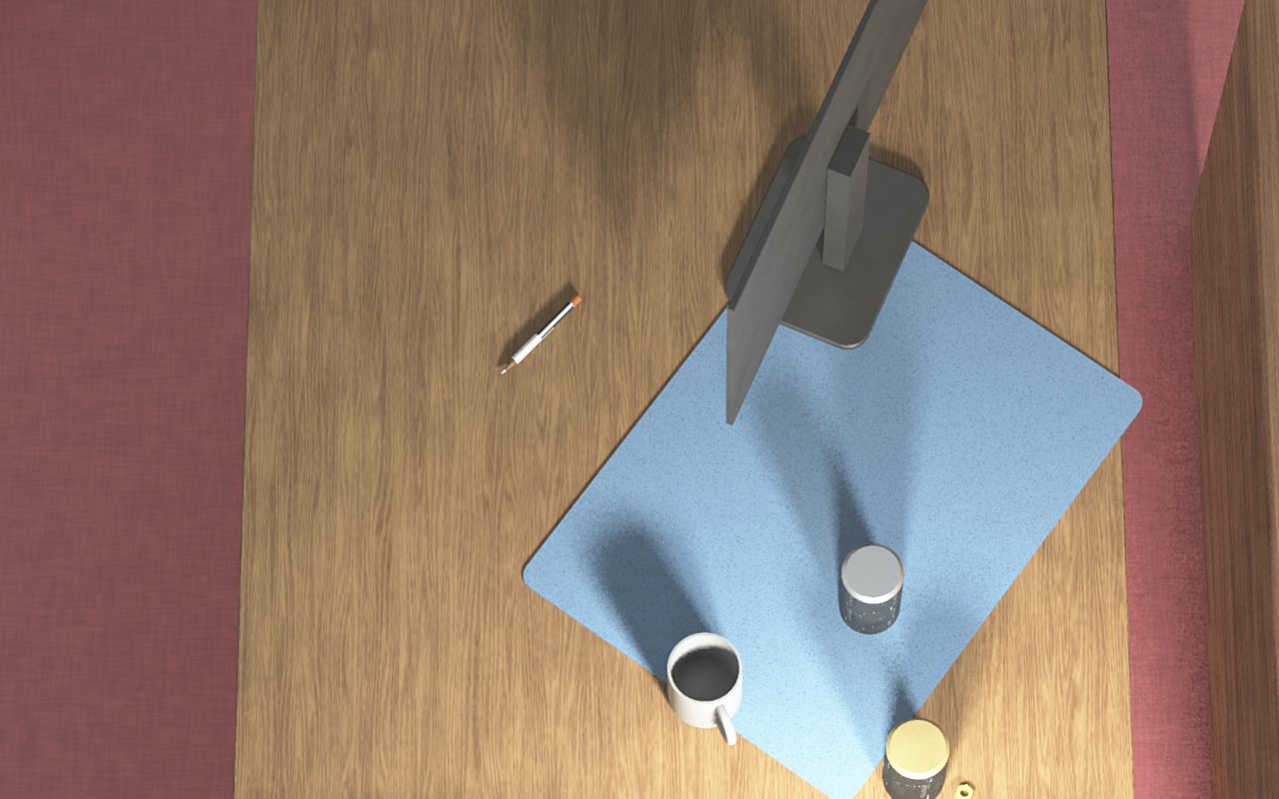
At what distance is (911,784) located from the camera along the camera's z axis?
5.068 m

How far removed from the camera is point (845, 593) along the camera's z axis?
16.831ft

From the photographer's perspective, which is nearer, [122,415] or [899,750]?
[899,750]

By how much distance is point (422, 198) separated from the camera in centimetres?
540.1

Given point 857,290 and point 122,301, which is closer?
point 857,290

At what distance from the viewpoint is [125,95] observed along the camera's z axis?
21.096ft

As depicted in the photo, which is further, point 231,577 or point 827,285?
point 231,577

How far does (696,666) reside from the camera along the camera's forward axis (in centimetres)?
520.5

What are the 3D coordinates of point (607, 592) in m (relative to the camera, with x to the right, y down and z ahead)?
(-0.035, 0.209, 5.239)

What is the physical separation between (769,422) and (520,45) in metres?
0.531

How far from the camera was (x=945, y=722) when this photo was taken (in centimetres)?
518.7

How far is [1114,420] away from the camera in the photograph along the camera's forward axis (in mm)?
5298

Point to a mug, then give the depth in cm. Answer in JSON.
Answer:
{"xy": [705, 682], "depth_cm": 519.9}

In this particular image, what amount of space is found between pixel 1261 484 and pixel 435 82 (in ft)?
3.436

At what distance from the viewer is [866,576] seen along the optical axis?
5113 mm

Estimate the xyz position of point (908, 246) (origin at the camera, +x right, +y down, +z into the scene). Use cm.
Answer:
(29.7, -16.9, 536.3)

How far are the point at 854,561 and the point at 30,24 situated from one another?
6.001 ft

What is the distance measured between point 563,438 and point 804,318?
0.298 metres

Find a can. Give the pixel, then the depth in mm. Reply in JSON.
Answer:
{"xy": [871, 588], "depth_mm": 5109}
